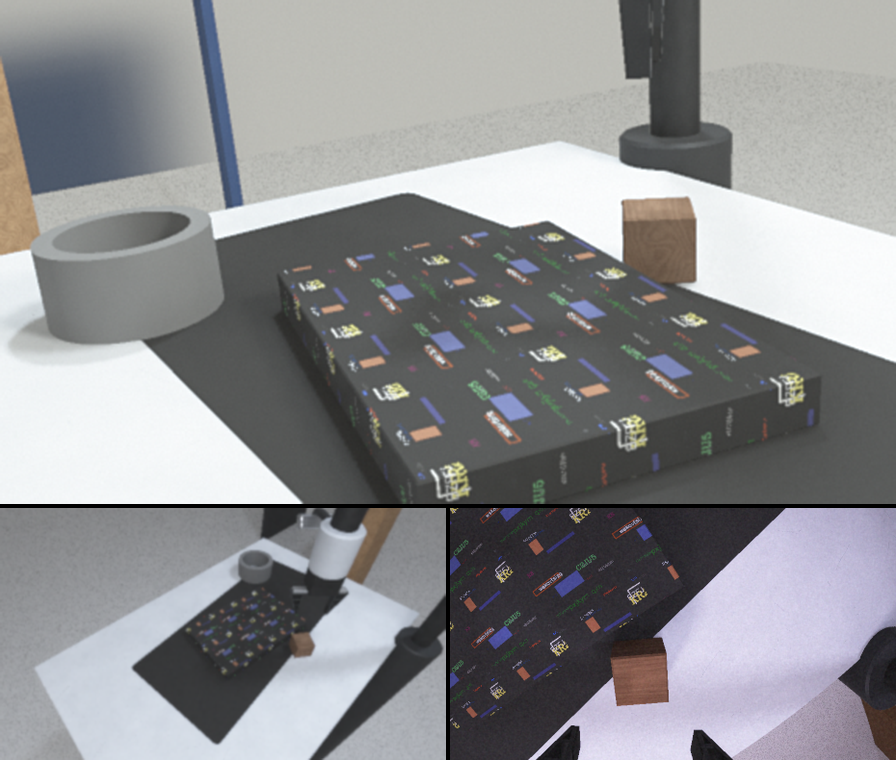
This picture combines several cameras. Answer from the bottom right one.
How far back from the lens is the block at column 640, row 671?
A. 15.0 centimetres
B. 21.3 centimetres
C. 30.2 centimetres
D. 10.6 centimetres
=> B
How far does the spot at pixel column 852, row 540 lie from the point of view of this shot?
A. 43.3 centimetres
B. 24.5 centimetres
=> B
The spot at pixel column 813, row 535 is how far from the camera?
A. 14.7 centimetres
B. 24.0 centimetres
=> B
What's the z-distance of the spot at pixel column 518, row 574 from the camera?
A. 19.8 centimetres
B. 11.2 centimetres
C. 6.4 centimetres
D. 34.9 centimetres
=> A
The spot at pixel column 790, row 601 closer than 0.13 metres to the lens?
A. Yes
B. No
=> B
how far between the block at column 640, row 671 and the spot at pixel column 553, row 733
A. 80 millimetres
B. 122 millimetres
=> B
